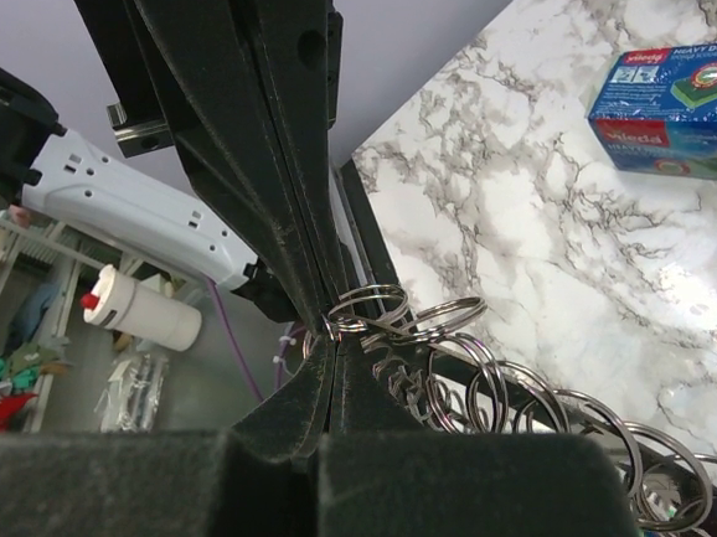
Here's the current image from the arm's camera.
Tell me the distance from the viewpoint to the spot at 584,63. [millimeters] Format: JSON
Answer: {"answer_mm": 496}
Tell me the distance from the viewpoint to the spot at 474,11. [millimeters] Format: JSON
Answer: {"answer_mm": 655}
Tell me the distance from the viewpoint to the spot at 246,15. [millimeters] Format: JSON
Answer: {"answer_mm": 118}
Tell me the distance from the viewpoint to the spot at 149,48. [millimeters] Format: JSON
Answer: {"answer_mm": 127}
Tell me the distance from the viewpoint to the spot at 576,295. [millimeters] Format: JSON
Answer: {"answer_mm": 394}
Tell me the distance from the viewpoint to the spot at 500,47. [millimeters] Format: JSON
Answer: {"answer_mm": 601}
